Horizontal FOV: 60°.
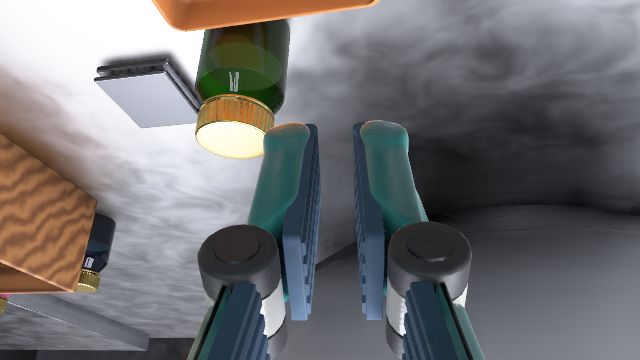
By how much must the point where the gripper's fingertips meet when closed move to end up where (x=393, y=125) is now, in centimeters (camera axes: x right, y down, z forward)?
(1.4, -1.7, 0.1)

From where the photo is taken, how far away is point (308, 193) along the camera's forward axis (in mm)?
120

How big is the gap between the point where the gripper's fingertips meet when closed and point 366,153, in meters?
0.014

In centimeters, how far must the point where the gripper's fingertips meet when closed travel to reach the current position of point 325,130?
35.8

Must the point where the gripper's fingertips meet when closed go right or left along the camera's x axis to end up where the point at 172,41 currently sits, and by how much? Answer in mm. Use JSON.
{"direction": "left", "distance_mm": 108}

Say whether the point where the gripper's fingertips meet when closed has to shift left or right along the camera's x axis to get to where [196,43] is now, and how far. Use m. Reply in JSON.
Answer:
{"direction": "left", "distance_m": 0.091}

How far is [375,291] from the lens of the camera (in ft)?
0.373

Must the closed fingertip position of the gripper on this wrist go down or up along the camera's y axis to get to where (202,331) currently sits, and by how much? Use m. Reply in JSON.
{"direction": "down", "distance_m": 0.023}

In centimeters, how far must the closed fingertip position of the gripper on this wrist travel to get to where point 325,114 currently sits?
33.7

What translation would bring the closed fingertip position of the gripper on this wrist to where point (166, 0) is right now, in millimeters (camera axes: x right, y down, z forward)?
(-95, -110, 196)

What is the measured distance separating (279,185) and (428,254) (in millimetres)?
36

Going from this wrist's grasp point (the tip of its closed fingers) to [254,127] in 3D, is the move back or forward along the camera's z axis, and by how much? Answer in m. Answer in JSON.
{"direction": "forward", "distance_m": 0.183}

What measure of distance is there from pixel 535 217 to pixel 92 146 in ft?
1.416

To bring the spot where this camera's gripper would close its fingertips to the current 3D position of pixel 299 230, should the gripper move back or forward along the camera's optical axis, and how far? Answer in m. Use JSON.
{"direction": "back", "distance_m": 0.029}

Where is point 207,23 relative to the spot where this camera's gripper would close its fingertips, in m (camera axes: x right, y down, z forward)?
(-0.072, -0.098, 0.202)

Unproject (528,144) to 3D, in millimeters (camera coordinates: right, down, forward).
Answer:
(185, -31, 496)

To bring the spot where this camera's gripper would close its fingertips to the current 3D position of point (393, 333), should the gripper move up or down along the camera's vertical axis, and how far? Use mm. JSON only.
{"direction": "down", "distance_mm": 26}

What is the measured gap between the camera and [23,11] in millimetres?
373

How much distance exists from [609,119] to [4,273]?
0.639m

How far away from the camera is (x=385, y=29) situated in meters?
0.372
